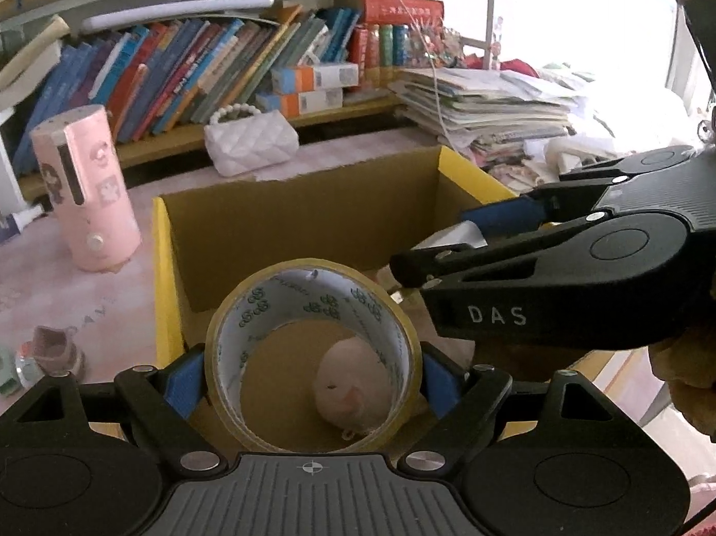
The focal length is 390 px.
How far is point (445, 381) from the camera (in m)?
0.107
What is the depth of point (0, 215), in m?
0.502
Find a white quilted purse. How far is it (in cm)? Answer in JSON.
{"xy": [250, 145], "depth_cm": 51.1}
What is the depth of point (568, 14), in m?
1.089
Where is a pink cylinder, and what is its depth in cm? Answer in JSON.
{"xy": [84, 198], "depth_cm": 31.7}
